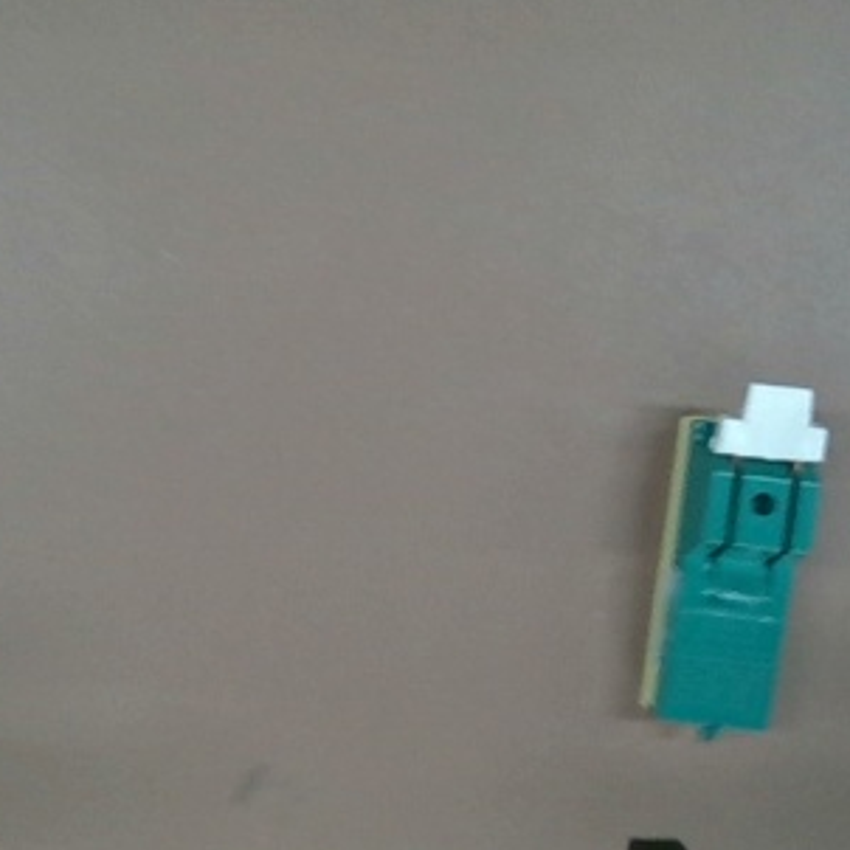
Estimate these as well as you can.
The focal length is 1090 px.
the load switch major axis length (inches): 5.4
estimated width of the load switch (inches): 2.1
